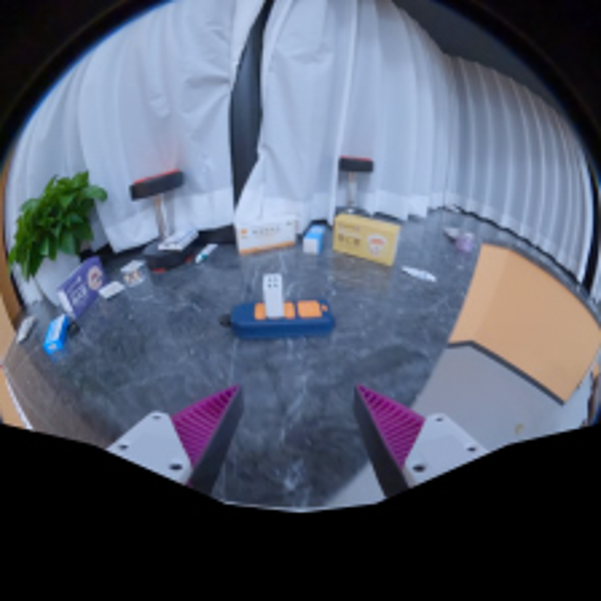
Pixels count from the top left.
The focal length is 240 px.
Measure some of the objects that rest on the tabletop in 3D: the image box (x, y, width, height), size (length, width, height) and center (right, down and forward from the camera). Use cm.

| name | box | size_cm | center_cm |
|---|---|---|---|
| blue power strip | [231, 300, 104, 38] | [16.6, 4.7, 3.5] | [-3.0, 3.6, 38.7] |

